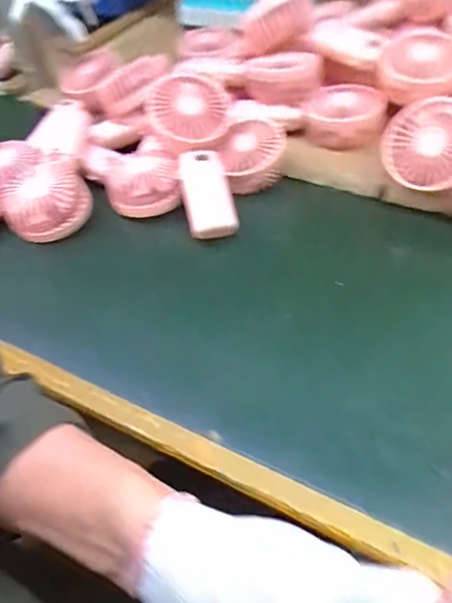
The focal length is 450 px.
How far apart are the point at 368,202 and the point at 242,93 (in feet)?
0.724

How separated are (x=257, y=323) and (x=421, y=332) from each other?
14.2 cm

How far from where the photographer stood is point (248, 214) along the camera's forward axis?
487 millimetres

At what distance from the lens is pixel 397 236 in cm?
47.0

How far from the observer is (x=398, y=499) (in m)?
0.302

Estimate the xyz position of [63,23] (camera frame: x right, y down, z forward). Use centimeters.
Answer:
(-23.5, -40.2, 65.5)

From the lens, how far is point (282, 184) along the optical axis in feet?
1.700

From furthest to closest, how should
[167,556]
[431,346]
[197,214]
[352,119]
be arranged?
[352,119], [197,214], [431,346], [167,556]

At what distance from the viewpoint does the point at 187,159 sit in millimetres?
469

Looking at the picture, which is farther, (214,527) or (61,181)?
(61,181)

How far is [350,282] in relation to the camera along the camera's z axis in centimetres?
42.4

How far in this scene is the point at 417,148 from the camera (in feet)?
1.468

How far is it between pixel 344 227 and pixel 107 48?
0.611 metres

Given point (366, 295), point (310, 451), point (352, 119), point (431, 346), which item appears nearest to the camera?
point (310, 451)

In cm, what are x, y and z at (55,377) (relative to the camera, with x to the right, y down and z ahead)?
(-13.8, 6.1, 36.9)

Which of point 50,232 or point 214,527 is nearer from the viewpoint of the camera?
point 214,527

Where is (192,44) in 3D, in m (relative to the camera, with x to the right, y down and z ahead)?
(-0.052, -0.405, 0.716)

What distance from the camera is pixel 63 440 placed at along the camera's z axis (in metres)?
0.262

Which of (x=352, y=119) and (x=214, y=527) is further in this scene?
(x=352, y=119)

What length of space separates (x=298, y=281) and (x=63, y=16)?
0.531 meters

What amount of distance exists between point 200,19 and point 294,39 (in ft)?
1.090

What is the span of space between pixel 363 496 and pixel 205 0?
2.804ft

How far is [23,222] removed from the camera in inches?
18.69
